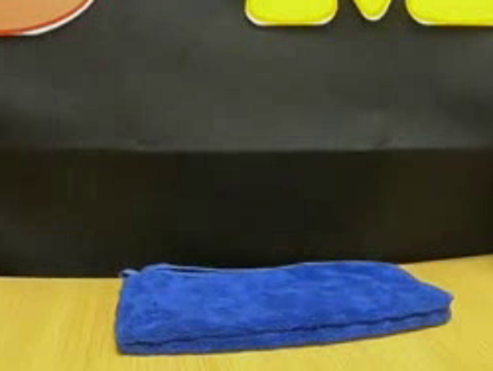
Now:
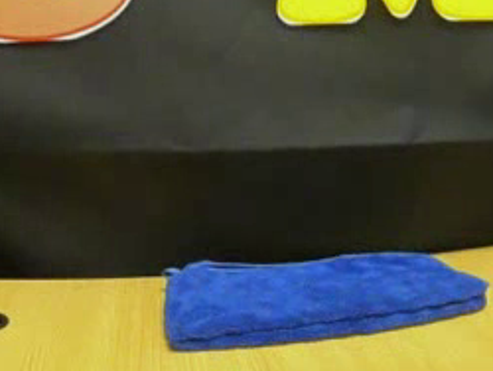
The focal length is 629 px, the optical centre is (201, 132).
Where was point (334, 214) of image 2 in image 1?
[297, 219]
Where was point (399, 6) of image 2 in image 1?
[371, 9]
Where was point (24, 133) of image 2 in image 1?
out of view
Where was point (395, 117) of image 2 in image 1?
[363, 121]
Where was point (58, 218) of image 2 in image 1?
[17, 215]
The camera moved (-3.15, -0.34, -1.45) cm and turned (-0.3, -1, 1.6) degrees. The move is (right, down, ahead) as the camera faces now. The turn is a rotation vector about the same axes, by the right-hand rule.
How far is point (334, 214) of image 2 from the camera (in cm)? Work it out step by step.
Same point in image 1: (297, 219)
Lens distortion: too large to triangulate
Estimated depth ≈ 76.8 cm
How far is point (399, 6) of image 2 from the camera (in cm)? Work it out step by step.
Same point in image 1: (371, 9)
Lens distortion: too large to triangulate
Estimated depth ≈ 74.1 cm
